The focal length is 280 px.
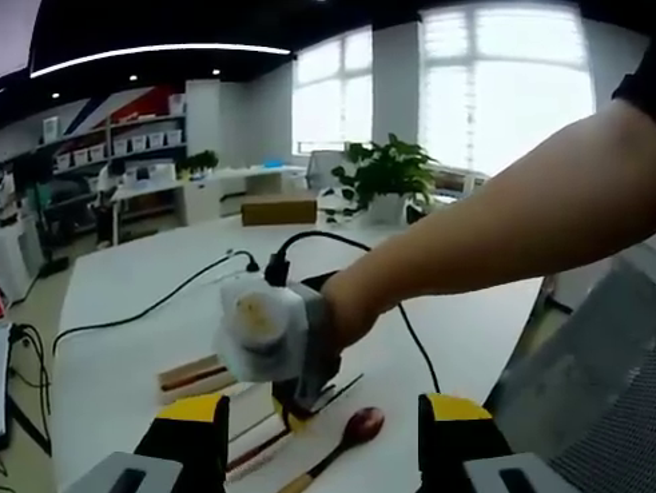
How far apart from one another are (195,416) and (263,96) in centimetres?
551.3

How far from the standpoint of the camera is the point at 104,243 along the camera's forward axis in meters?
2.983

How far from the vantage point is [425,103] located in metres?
2.424

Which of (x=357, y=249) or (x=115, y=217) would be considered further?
(x=115, y=217)

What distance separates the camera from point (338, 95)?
332.9 cm

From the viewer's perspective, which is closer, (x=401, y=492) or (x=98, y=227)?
(x=401, y=492)

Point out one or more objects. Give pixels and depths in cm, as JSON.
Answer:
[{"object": "case", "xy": [193, 378], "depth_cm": 34.7}, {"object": "spoon", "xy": [345, 444], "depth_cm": 26.5}]

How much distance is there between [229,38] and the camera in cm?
326.2

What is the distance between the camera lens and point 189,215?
275.2 centimetres

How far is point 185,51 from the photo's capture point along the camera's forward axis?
3518mm

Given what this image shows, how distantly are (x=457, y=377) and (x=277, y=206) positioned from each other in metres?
0.879

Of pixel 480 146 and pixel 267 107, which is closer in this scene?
pixel 480 146

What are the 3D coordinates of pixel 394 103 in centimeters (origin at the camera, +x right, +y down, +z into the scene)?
(69.0, -151.7, 265.0)

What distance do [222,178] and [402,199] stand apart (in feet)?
7.687

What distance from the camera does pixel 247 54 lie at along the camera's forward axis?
4.185 m

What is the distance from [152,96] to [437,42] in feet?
15.909

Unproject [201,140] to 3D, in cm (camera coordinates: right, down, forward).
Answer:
(-243.4, -206.8, 479.6)

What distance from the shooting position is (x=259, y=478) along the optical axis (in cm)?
22.0
